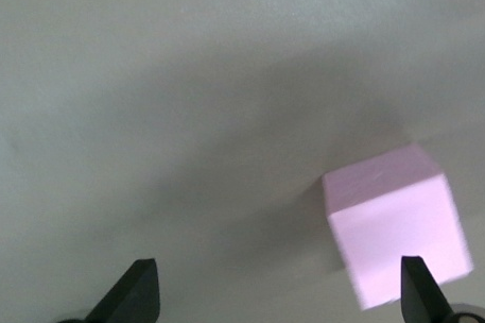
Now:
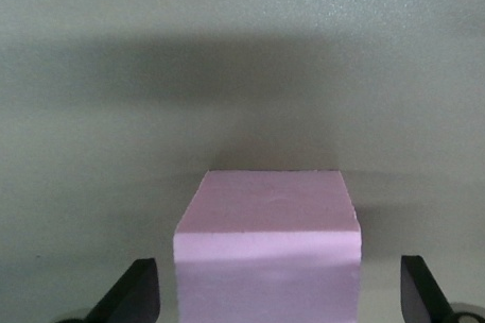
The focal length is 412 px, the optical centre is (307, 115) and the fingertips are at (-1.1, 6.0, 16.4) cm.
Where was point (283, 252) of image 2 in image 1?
[397, 205]
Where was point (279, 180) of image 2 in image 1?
[376, 162]
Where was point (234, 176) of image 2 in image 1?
[344, 171]
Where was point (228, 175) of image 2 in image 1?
[340, 171]
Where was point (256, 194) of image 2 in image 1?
[365, 176]
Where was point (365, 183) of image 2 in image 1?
[435, 143]
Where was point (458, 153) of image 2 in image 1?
out of view
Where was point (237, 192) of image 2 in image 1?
[351, 180]
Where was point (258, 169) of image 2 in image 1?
[358, 160]
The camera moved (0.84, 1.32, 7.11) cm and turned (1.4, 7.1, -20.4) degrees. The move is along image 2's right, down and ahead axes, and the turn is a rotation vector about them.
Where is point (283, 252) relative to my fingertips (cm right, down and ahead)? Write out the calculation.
Same point in image 1: (397, 205)
Lens distortion: small
Without the rotation = (397, 205) rotated by (-1.4, -7.1, 20.4) degrees = (308, 231)
Shift in x = 308 - 283 = 25 px
Pixels from centre = 308 - 307 = 1 px
Depth = (focal length × move right - pixels from centre × move ahead) / shift = (412 × 0.84 - 1 × 7.11) / 25 = (346.08 - 7.11) / 25 = 338.97 / 25 = 13.6 cm
Right of the camera = (x - centre x) × depth / focal length = (283 - 307) × 13.6 / 412 = -0.8 cm
Down from the camera = (y - centre y) × depth / focal length = (252 - 115) × 13.6 / 412 = 4.5 cm
Offset = (right, down, depth) - fingertips = (-0.8, 4.5, 13.6) - (-1.1, 6.0, 16.4) = (0.3, -1.5, -2.8) cm
Between the fingers? maybe
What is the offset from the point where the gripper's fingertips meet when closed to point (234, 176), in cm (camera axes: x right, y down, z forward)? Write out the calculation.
Same point in image 1: (344, 171)
Lens distortion: small
Without the rotation = (344, 171) rotated by (-1.4, -7.1, 20.4) degrees = (270, 181)
Shift in x = 270 - 234 = 36 px
Pixels from centre = 270 - 307 = -37 px
Depth = (focal length × move right - pixels from centre × move ahead) / shift = (412 × 0.84 - (-37) × 7.11) / 36 = (346.08 - (-263.07)) / 36 = 609.15 / 36 = 16.9 cm
Right of the camera = (x - centre x) × depth / focal length = (234 - 307) × 16.9 / 412 = -3.0 cm
Down from the camera = (y - centre y) × depth / focal length = (176 - 115) × 16.9 / 412 = 2.5 cm
Offset = (right, down, depth) - fingertips = (-3.0, 2.5, 16.9) - (-1.1, 6.0, 16.4) = (-1.9, -3.5, 0.5) cm
Between the fingers? no
